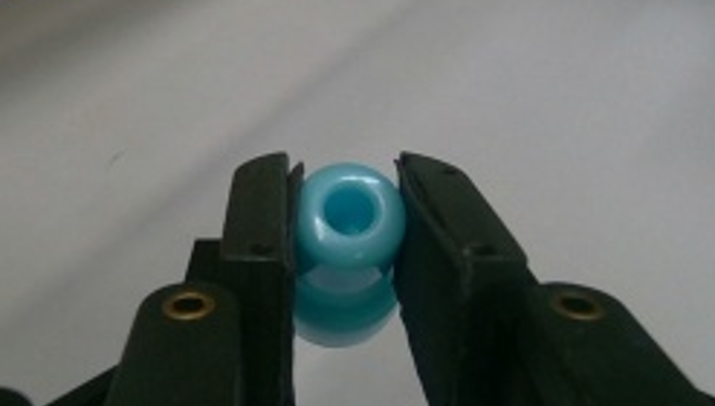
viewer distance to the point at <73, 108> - 21.5 cm.
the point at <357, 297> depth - 10.3 cm.
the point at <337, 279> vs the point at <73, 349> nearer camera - The point at <337, 279>.
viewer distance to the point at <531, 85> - 26.8 cm.
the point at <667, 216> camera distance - 24.4 cm.
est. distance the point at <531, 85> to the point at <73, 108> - 18.2 cm.
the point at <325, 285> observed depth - 10.1 cm.
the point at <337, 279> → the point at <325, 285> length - 0.3 cm.
